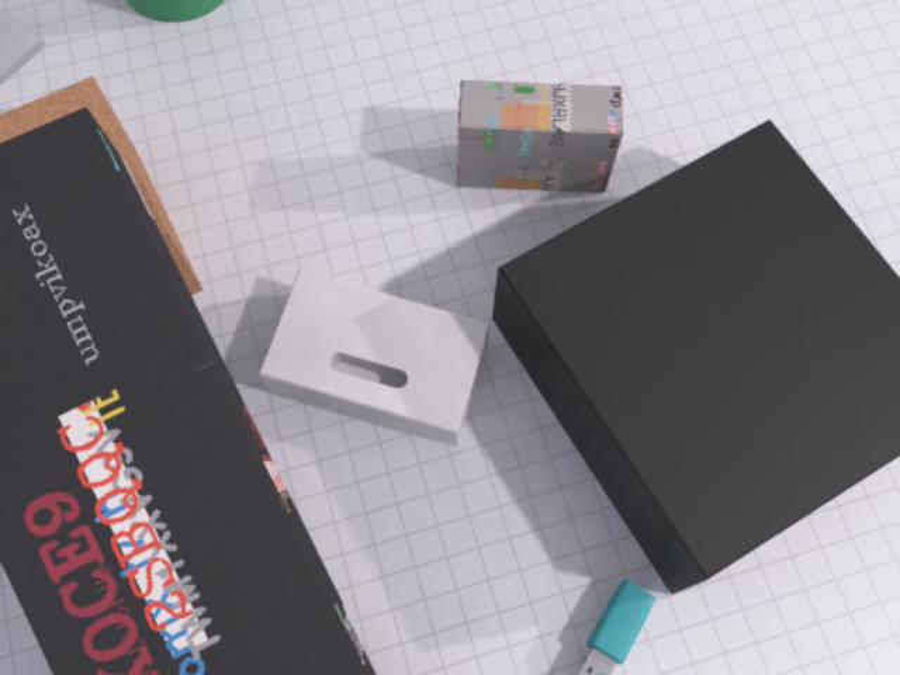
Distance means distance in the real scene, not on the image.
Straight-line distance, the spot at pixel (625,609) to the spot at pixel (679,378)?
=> Approx. 70 mm
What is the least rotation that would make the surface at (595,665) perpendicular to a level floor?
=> Approx. 89 deg
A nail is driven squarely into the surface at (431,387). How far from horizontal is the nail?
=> Approx. 90 deg
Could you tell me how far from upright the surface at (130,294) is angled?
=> Approx. 76 deg
